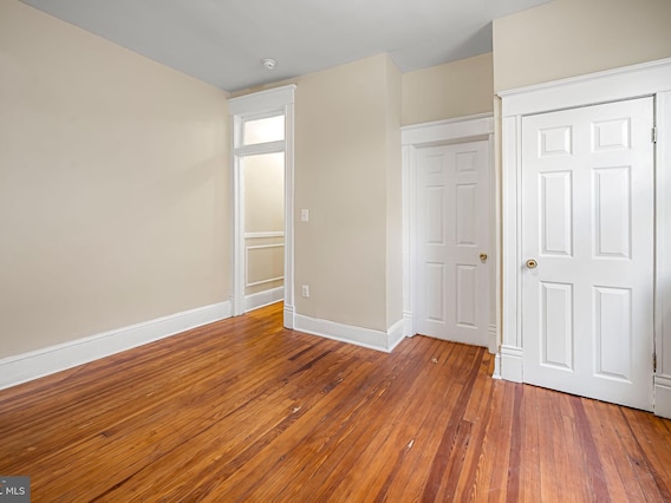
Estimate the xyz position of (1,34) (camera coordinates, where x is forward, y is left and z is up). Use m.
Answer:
(2.36, 2.42, 1.57)

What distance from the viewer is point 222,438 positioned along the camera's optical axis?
6.18 feet

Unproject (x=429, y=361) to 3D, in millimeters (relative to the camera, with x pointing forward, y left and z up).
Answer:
(2994, -826, -974)

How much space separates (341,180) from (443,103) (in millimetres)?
1257

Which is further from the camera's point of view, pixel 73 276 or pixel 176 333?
pixel 176 333

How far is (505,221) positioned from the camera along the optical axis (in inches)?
104

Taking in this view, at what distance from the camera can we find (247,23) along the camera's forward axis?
2.72 meters

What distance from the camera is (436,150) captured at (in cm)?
350

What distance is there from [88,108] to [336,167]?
2.27 metres

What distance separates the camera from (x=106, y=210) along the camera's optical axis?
3.02 m

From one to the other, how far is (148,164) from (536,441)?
12.6ft

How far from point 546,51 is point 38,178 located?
3957mm

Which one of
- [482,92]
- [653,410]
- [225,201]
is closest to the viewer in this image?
[653,410]

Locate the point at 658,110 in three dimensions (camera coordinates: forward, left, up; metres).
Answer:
(2.15, -2.01, 0.88)

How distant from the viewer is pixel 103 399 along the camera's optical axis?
2.29m

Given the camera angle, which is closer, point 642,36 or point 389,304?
point 642,36

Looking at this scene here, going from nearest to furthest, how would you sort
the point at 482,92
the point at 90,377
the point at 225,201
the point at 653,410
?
1. the point at 653,410
2. the point at 90,377
3. the point at 482,92
4. the point at 225,201

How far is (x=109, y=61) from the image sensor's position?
299cm

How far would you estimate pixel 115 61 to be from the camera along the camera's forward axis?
3.03 m

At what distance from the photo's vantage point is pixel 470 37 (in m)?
2.92

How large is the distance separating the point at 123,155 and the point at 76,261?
107 centimetres

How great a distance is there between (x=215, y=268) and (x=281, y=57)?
249cm
